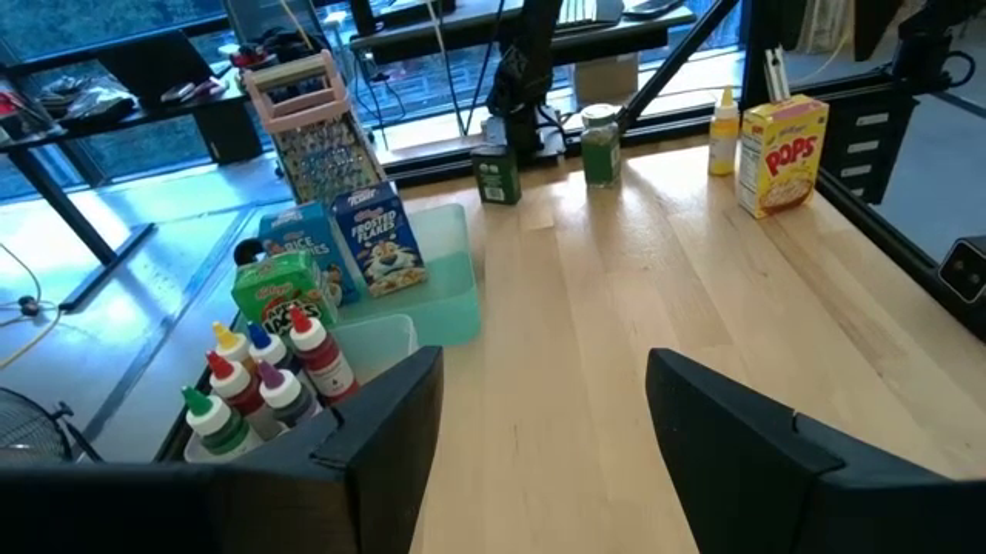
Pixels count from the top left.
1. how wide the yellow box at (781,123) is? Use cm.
About 8.5 cm, judging by the image.
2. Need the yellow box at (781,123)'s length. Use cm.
Estimated 12.6 cm.
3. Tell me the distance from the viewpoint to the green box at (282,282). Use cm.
The green box at (282,282) sits about 46.6 cm away.
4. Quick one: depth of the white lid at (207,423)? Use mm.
378 mm from the camera.
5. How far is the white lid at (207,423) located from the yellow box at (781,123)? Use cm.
Around 61.0 cm.
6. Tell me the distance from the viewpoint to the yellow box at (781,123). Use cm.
Approximately 52.5 cm.
